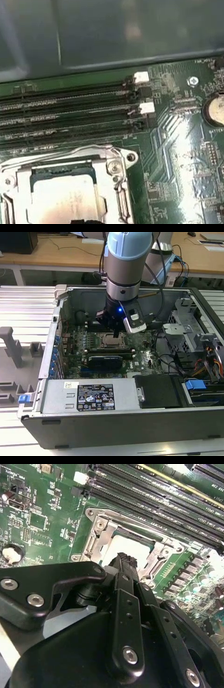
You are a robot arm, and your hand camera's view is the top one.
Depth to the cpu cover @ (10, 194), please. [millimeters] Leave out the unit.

189

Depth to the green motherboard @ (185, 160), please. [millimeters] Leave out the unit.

214

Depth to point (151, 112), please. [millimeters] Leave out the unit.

200

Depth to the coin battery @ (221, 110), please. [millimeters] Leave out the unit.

218

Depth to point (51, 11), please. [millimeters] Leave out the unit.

134

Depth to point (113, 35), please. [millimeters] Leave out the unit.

171

